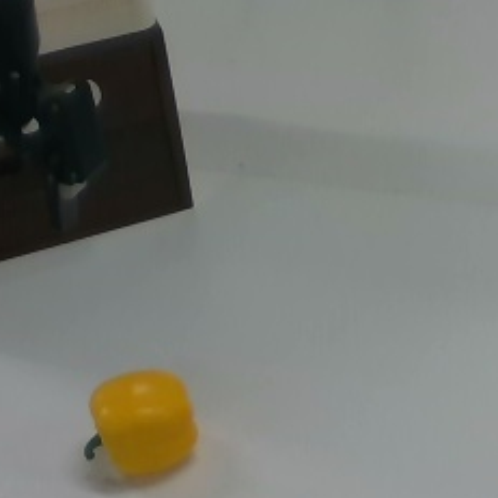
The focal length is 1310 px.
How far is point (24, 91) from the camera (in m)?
0.776
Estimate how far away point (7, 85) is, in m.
0.777
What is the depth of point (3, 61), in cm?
75.8
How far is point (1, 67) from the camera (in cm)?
75.9
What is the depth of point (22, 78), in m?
0.773
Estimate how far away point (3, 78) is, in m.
0.775
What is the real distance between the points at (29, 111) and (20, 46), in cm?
4.2
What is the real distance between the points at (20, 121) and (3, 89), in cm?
2.3
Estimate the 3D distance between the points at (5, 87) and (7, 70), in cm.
1.9
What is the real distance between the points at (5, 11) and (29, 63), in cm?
4.0
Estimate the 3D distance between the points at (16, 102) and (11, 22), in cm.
5.3
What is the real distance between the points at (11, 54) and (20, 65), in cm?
1.1
